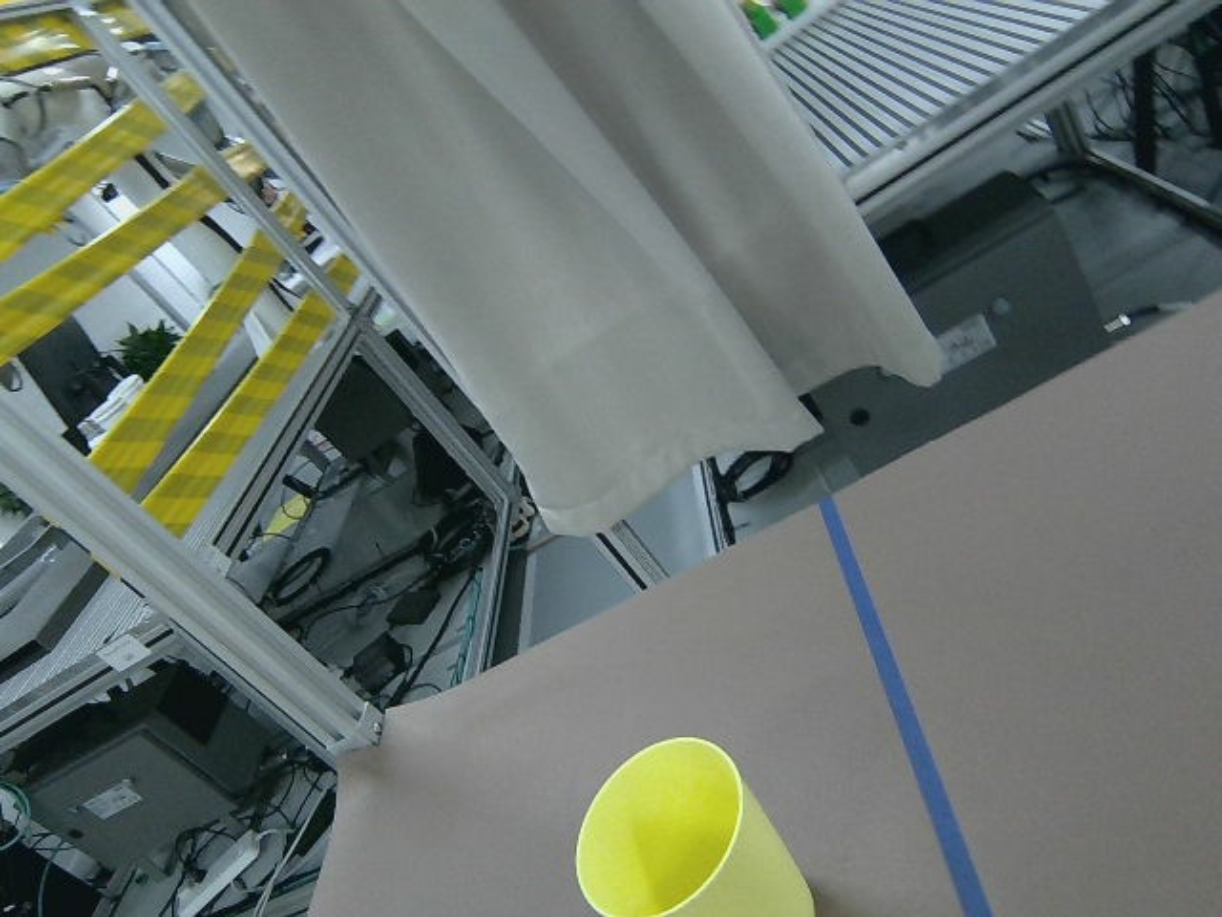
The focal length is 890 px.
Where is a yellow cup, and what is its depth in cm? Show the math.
Location: (676, 841)
Opposite edges: (583, 827), (772, 827)
Apparent size = 772 - 583 = 189 px
Actual size: about 7.8 cm
Distance = focal length * actual size / apparent size = 890 * 7.8 / 189 = 36.7 cm
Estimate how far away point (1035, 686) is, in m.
0.398
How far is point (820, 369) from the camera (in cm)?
114.5
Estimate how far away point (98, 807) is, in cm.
203.6
